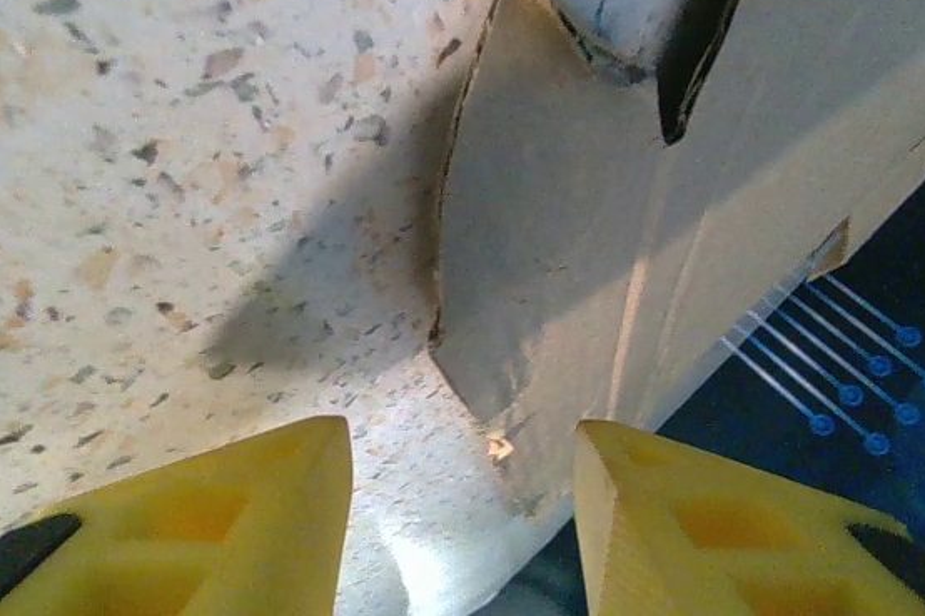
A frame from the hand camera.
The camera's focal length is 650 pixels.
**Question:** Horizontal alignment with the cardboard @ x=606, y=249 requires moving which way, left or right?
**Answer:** Right.

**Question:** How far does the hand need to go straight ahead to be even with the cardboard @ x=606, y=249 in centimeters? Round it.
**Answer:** 4 cm.

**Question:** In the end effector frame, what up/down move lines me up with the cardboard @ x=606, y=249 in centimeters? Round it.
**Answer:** Up by 1 cm.

